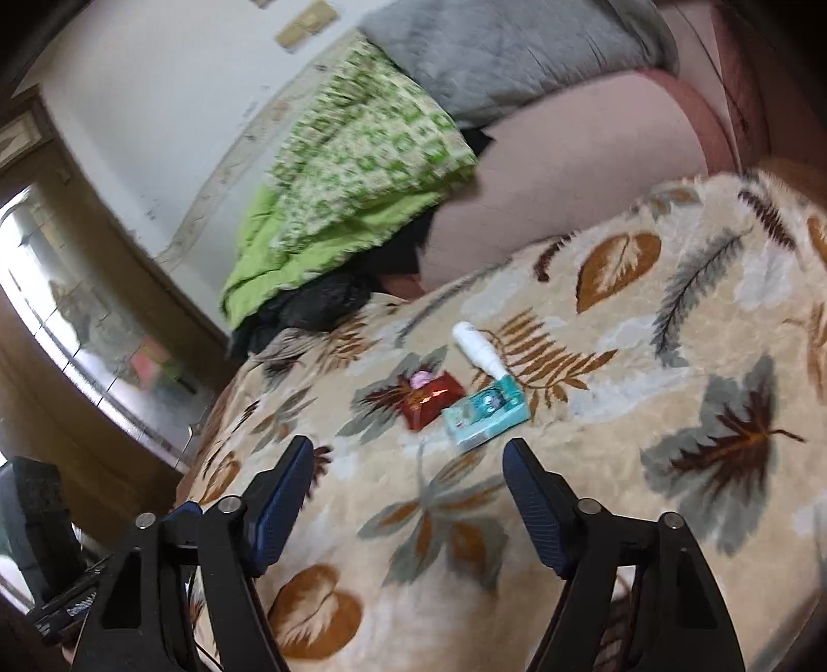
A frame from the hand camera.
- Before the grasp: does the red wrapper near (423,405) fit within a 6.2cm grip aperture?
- Yes
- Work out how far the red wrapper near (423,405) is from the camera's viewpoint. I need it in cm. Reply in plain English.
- Seen from the camera, the red wrapper near (423,405) lies at a depth of 33.5cm.
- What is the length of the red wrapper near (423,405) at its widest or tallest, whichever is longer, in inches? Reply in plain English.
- Measured end to end, the red wrapper near (423,405) is approximately 2.7in.
